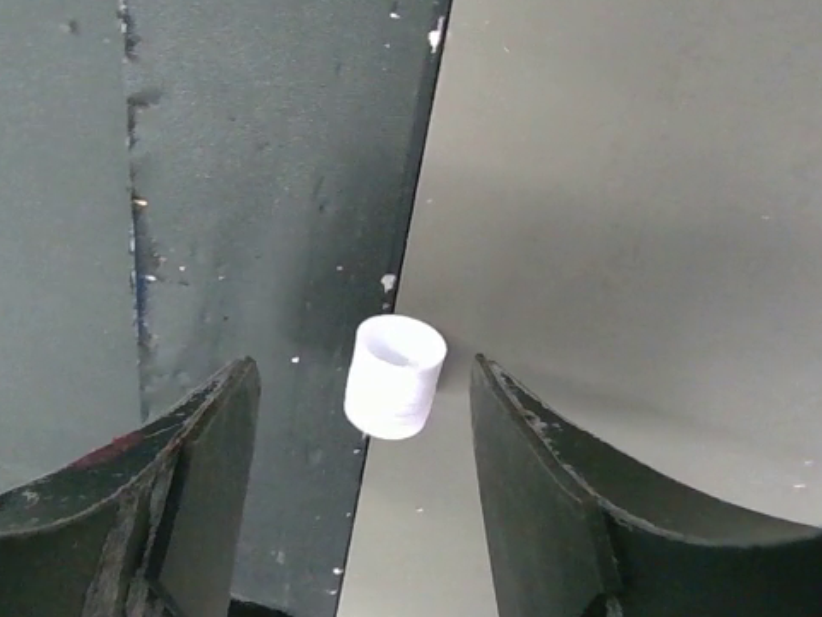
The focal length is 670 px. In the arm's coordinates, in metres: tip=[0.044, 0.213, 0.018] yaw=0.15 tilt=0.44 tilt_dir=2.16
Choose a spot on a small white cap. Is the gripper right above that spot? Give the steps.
Small white cap: pixel (399, 359)
Spot straight below the gripper: (364, 375)
Gap right in the picture: about 0.008 m
Gap up in the picture: about 0.004 m
Picture right, in the arm's axes = (cos(yaw), sin(yaw)) = (cos(0.15), sin(0.15)) = (0.989, 0.149)
Picture up, in the arm's axes = (-sin(yaw), cos(yaw)) = (-0.149, 0.989)
Move = gap right * picture right + gap up * picture up = 0.008 * (0.989, 0.149) + 0.004 * (-0.149, 0.989) = (0.007, 0.005) m
New position = tip + move = (0.044, 0.213) + (0.007, 0.005) = (0.051, 0.218) m
Length of the move = sqrt(0.007^2 + 0.005^2) = 0.009 m
Lined up (within 0.02 m)? 0.009 < 0.02, so yes
